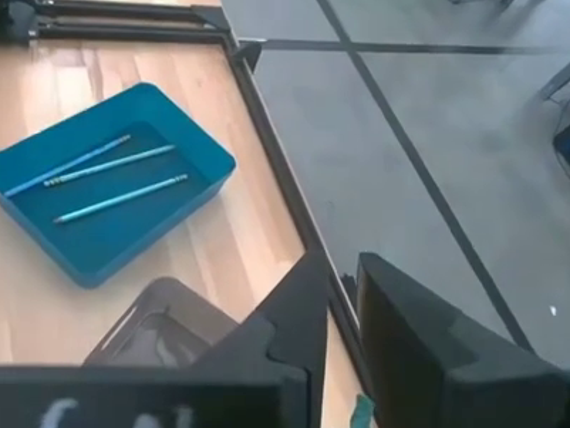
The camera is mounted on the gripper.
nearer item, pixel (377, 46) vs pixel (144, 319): pixel (144, 319)
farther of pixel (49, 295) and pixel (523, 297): pixel (523, 297)
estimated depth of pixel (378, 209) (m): 1.97
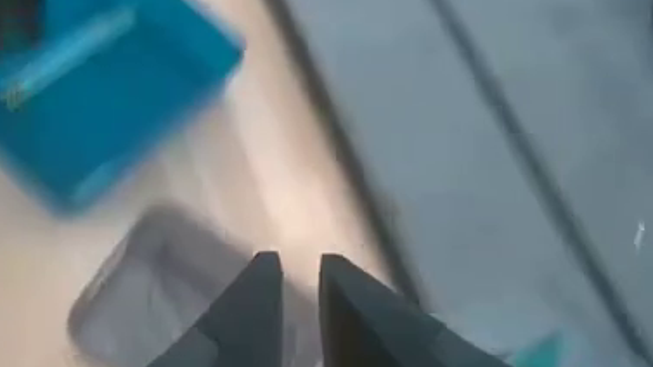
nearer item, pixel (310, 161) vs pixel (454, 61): pixel (310, 161)
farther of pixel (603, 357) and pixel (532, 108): pixel (532, 108)
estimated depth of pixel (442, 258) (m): 1.72
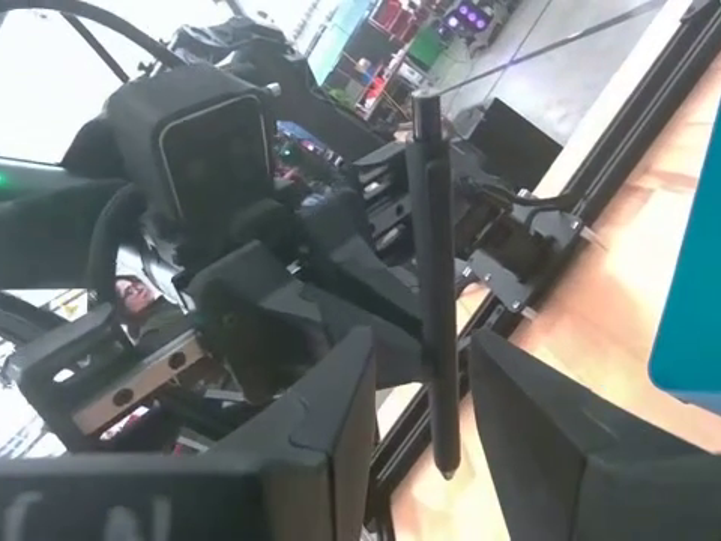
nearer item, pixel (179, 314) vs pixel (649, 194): pixel (179, 314)
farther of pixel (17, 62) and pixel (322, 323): pixel (17, 62)
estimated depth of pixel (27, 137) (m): 2.46
